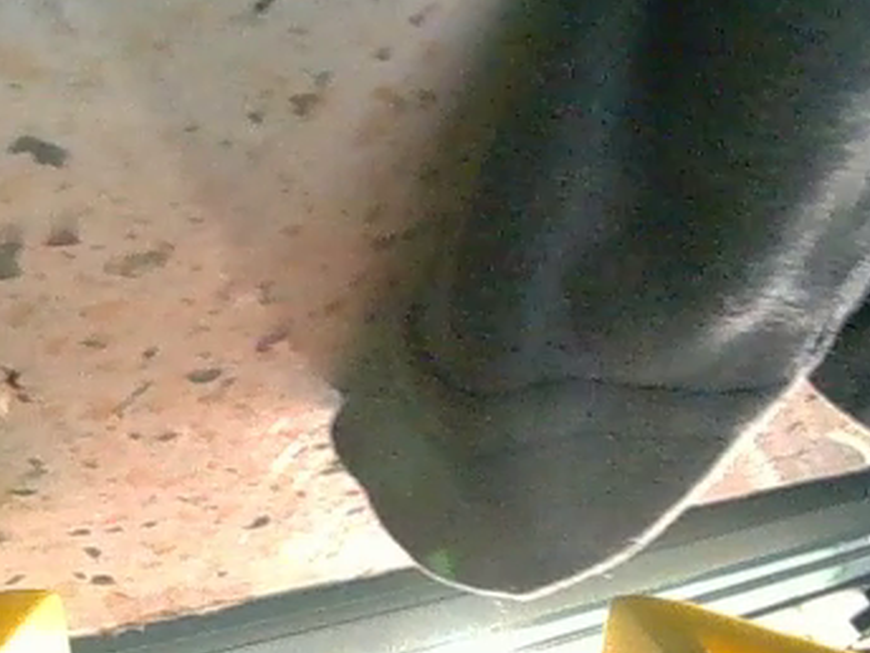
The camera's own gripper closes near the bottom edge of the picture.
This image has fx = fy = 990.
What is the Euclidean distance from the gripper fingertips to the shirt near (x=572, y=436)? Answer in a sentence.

The fingertips are 3.0 cm from the shirt near (x=572, y=436).

